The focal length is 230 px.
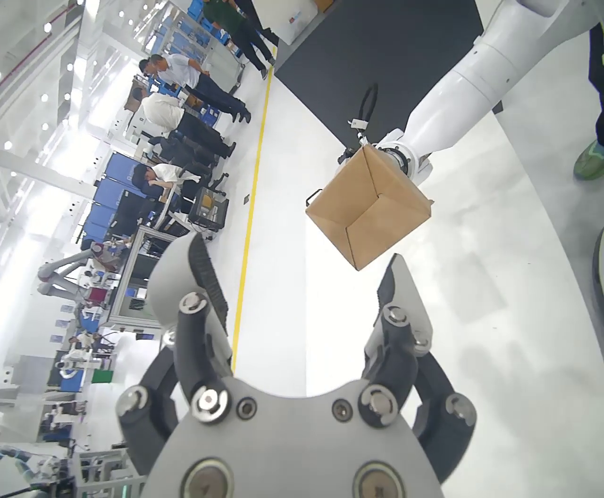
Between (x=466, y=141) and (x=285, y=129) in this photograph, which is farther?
(x=285, y=129)

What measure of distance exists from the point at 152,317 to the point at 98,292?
703mm

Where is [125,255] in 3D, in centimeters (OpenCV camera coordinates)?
(-232.1, 5.3, 301.7)

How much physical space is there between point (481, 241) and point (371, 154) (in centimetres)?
40.3

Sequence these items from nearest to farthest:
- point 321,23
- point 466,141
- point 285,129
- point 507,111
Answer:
point 466,141 → point 321,23 → point 507,111 → point 285,129

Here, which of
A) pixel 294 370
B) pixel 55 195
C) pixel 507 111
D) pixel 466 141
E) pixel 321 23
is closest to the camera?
pixel 466 141

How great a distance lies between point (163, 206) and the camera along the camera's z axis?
2926 mm

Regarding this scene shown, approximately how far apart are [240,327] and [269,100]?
328.5 cm

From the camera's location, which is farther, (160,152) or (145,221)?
(160,152)

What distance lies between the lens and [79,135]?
18.781ft

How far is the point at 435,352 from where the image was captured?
0.443 m

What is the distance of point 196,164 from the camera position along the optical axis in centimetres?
336.9

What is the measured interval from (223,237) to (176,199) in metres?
0.880

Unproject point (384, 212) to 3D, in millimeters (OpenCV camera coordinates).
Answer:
(86, -37, 214)

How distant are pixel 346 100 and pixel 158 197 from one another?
2.950m

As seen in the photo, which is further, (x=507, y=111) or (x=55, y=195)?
(x=55, y=195)

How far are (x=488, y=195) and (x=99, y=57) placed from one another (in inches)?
368.42

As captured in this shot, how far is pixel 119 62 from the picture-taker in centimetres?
590.2

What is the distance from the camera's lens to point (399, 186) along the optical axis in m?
0.195

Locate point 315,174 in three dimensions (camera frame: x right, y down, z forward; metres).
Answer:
(0.188, -0.678, 1.974)

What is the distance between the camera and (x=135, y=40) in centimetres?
575.9

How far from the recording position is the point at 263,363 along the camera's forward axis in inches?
68.64

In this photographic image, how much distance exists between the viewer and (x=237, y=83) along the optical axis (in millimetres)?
5262
